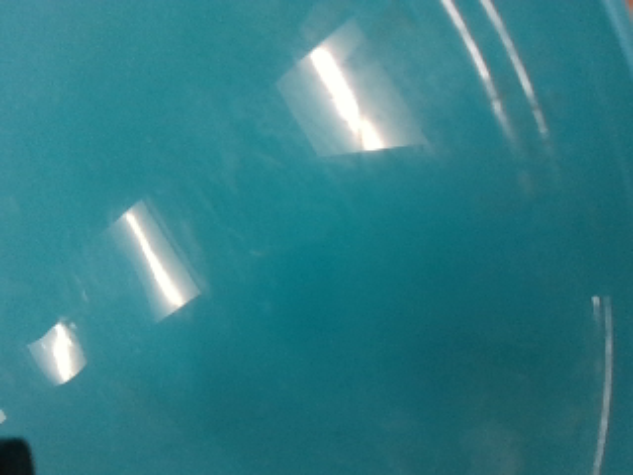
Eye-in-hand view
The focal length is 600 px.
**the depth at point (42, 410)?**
10.7 centimeters

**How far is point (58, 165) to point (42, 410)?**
4.4 centimeters

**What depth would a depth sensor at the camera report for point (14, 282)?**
10.4 centimeters

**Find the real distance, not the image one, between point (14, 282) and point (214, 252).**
4.2 centimeters

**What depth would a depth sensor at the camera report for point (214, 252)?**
8.5 centimeters

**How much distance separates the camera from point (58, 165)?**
9.5 centimeters

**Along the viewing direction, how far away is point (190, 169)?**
8.4 centimeters

